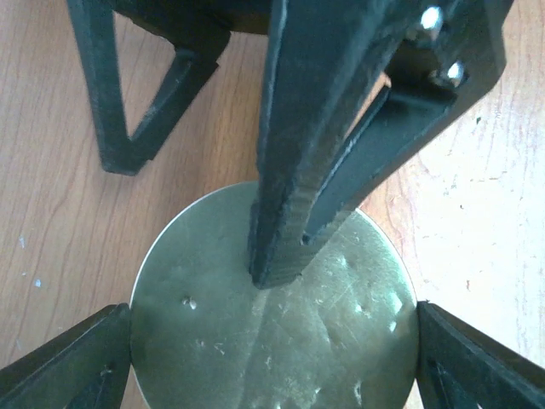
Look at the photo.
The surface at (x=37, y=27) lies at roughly 7.8 in from the camera.
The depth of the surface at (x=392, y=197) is 6.2 in.
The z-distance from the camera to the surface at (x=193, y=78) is 5.7 in.
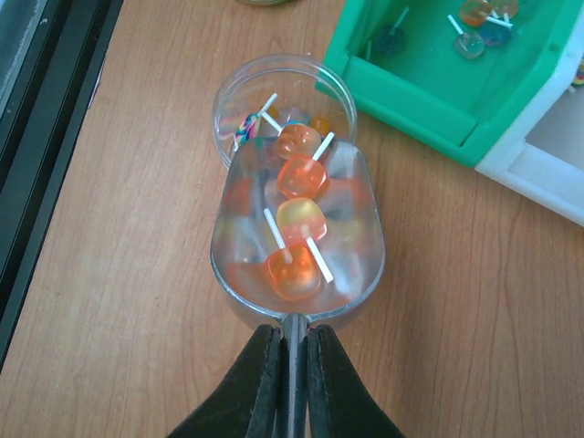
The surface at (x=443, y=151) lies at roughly 9.3 in from the camera.
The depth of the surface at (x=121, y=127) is 10.2 in.
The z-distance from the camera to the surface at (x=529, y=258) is 9.8 in.
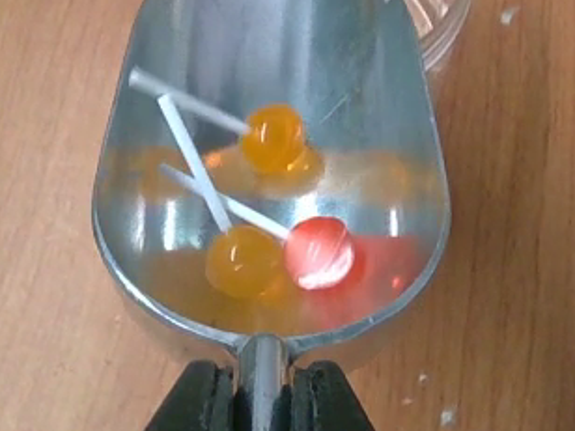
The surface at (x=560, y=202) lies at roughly 9.2 in from the camera.
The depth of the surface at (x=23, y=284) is 9.3 in.
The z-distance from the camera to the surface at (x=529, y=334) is 8.8 in.
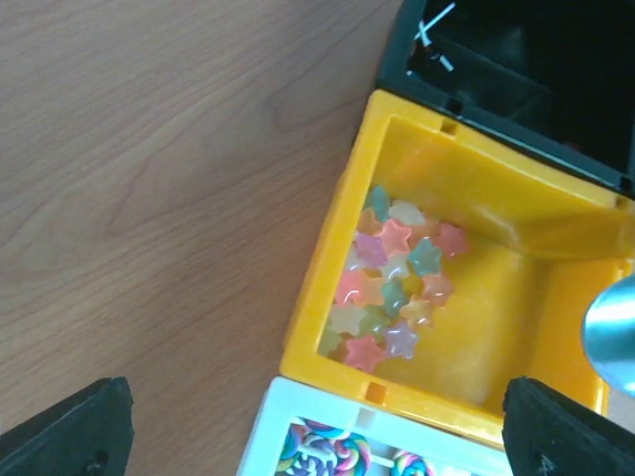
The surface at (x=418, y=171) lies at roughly 8.4 in from the camera.
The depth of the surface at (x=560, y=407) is 2.9 in.
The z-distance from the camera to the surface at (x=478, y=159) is 7.4 in.
